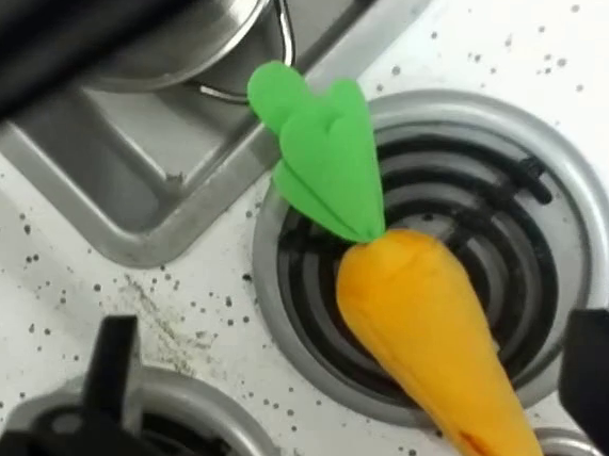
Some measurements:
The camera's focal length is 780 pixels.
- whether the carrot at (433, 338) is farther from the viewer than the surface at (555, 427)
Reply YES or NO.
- NO
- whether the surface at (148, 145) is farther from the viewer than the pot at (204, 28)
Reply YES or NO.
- YES
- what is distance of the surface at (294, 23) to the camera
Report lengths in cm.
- From the lens, the surface at (294, 23) is about 31.7 centimeters away.
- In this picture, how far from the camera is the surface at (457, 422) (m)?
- Relative to the camera, the surface at (457, 422) sits at a depth of 0.271 meters.
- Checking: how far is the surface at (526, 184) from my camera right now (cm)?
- The estimated depth of the surface at (526, 184) from the camera is 28.8 centimeters.
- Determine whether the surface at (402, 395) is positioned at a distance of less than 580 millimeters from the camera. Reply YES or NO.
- YES
